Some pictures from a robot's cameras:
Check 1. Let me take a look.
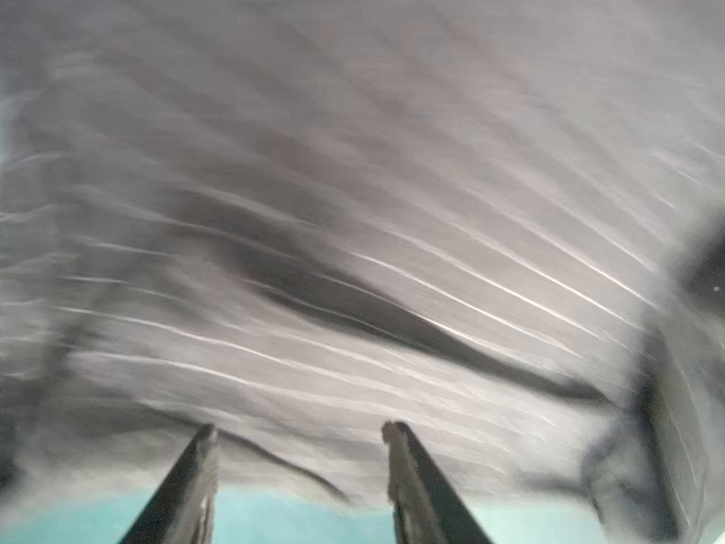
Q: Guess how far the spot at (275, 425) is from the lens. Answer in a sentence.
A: Measured from the camera, the spot at (275, 425) is 145 millimetres away.
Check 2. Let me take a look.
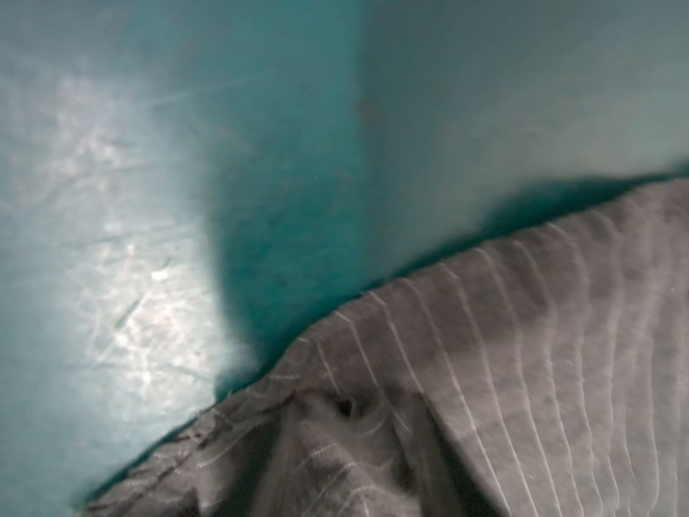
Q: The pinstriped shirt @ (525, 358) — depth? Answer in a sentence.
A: The distance from the camera to the pinstriped shirt @ (525, 358) comes out to 98 millimetres.
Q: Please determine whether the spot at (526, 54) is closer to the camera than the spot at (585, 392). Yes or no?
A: Yes
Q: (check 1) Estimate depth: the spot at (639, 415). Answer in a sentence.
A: The distance from the camera to the spot at (639, 415) comes out to 270 millimetres.
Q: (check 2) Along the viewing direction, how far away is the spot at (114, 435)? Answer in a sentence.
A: The spot at (114, 435) has a depth from the camera of 86 millimetres.
